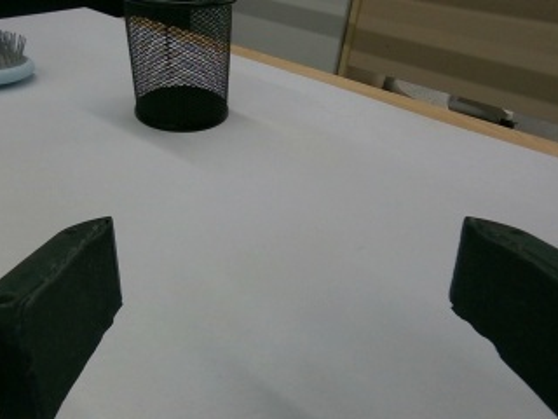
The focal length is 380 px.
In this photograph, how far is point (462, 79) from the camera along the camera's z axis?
1304 mm

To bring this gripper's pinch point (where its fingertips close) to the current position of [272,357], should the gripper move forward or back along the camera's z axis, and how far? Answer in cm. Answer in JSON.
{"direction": "forward", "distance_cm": 4.8}

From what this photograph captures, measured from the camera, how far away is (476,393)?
0.525 feet

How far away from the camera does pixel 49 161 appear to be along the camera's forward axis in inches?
9.89

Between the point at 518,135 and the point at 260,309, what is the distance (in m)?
0.386

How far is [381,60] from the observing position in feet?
4.632

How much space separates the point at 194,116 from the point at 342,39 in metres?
1.276

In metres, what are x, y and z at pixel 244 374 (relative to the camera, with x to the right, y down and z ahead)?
(-0.014, 0.066, 0.152)

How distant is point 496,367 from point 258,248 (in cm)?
12.2

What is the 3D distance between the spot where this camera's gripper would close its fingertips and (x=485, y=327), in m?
0.056

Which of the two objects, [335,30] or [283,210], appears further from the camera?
[335,30]

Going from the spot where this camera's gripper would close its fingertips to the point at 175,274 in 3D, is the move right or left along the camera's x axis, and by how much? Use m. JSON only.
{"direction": "left", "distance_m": 0.053}

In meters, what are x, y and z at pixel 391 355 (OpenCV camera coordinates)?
(0.049, 0.064, 0.169)

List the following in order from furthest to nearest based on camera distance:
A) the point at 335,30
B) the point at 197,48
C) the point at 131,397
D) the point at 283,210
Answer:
the point at 335,30 > the point at 197,48 > the point at 283,210 > the point at 131,397

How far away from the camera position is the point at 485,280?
0.291 ft

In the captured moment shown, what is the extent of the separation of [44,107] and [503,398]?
1.213 feet

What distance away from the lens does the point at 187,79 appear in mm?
281

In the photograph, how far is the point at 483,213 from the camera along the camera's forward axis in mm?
264

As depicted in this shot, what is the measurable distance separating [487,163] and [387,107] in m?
0.115

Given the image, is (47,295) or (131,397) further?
(131,397)

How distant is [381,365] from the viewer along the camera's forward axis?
0.539 feet

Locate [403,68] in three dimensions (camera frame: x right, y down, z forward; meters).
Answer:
(0.443, -0.504, 1.389)

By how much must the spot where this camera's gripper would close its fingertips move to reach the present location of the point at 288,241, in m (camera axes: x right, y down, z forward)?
(0.005, 0.012, 0.106)

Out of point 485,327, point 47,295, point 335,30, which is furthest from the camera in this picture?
point 335,30

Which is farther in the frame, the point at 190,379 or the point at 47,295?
the point at 190,379

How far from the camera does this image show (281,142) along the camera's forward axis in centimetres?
31.2

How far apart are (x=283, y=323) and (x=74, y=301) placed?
0.118 metres
